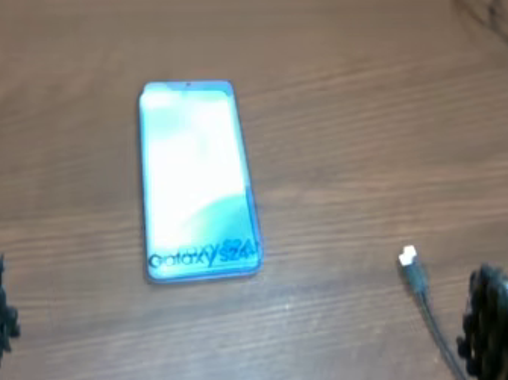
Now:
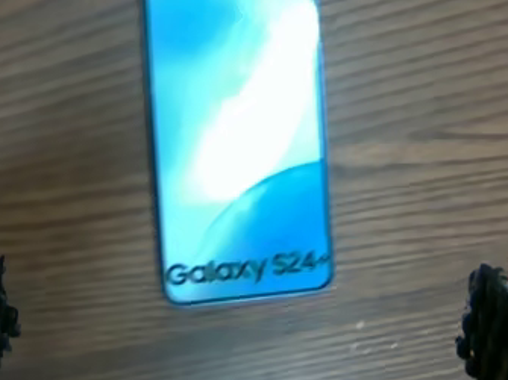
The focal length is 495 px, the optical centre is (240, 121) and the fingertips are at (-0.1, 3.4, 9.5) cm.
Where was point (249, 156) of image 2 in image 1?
[200, 190]
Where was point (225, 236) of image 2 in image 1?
[187, 237]
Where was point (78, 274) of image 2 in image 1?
[90, 267]
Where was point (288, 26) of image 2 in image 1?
[221, 122]
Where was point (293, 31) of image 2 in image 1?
[223, 124]
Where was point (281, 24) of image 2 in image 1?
[216, 121]
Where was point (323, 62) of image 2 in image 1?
[244, 145]
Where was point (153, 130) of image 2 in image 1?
[143, 178]
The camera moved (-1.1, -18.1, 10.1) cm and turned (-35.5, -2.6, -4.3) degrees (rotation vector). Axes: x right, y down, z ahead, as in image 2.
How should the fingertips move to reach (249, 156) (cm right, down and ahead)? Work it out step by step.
Match in image 1: (200, 190)
Lens distortion: small
Without the rotation = (200, 190) rotated by (35.5, 2.6, 4.3) degrees = (227, -140)
Shift in y = -140 - 156 = -296 px
Pixels from centre = -140 - 121 = -261 px
Depth = (focal length * move down - pixels from centre * move ahead) / shift = (495 * (-18.1) - (-261) * 10.1) / (-296) = (-8959.5 - (-2636.1)) / (-296) = -6323.4 / (-296) = 21.4 cm
Right of the camera = (x - centre x) * depth / focal length = (249 - 240) * 21.4 / 495 = 0.4 cm
Down from the camera = (y - centre y) * depth / focal length = (156 - 121) * 21.4 / 495 = 1.5 cm
From the fingertips = (right, down, depth) - fingertips = (0.4, 1.5, 21.4) - (-0.1, 3.4, 9.5) = (0.5, -1.9, 11.9) cm
Between the fingers? no
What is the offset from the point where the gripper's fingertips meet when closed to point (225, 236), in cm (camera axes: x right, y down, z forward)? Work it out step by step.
Match in image 1: (187, 237)
Lens distortion: small
Without the rotation = (187, 237) rotated by (35.5, 2.6, 4.3) degrees = (211, -86)
Shift in y = -86 - 236 = -322 px
Pixels from centre = -86 - 121 = -207 px
Depth = (focal length * move down - pixels from centre * move ahead) / shift = (495 * (-18.1) - (-207) * 10.1) / (-322) = (-8959.5 - (-2090.7)) / (-322) = -6868.8 / (-322) = 21.3 cm
Right of the camera = (x - centre x) * depth / focal length = (225 - 240) * 21.3 / 495 = -0.6 cm
Down from the camera = (y - centre y) * depth / focal length = (236 - 121) * 21.3 / 495 = 4.9 cm
From the fingertips = (right, down, depth) - fingertips = (-0.6, 4.9, 21.3) - (-0.1, 3.4, 9.5) = (-0.5, 1.5, 11.8) cm
Between the fingers? no
